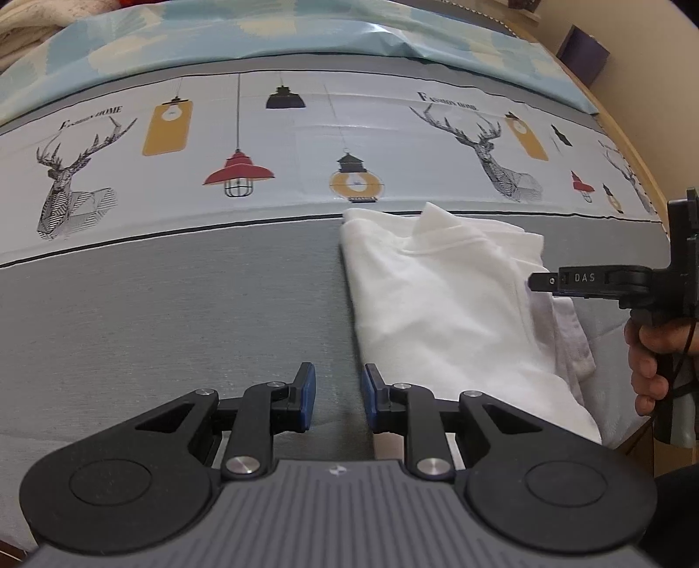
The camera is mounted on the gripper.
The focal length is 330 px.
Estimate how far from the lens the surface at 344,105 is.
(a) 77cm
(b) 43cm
b
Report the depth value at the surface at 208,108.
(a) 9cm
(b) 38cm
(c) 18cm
b
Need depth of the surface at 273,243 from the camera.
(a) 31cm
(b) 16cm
a
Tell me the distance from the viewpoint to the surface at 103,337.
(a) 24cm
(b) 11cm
a
